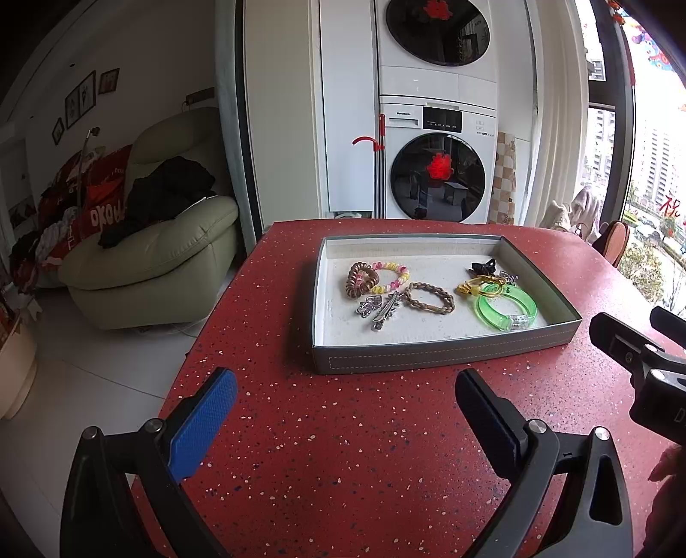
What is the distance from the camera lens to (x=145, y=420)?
0.68 m

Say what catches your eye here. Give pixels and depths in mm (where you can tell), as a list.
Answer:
- pink-yellow bead bracelet (392,275)
- red speckled table (365,451): 165 mm
- green clear bangle (506,307)
- brown spiral hair tie (362,279)
- grey tray (433,352): 208 mm
- black clip (482,267): 317 mm

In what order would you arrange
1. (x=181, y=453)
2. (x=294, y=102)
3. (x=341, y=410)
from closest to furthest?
(x=181, y=453), (x=341, y=410), (x=294, y=102)

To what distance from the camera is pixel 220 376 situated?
0.10 meters

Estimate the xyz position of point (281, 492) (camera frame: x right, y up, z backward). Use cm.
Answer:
(-4.4, -13.6, -14.0)

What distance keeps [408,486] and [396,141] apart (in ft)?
4.13

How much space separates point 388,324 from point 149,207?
1.12 meters

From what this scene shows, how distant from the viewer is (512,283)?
308mm

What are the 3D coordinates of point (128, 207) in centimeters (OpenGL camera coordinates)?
(-95.9, 38.1, -82.8)

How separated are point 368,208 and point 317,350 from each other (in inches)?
48.21

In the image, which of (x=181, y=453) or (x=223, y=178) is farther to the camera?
(x=223, y=178)

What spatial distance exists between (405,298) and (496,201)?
4.296 feet

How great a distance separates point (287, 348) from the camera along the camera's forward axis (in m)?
0.25

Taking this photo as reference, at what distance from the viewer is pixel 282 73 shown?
68.6cm

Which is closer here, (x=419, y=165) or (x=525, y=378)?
(x=525, y=378)

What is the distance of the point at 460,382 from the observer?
0.10 metres

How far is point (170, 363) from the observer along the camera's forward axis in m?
0.90

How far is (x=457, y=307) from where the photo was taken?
11.13 inches
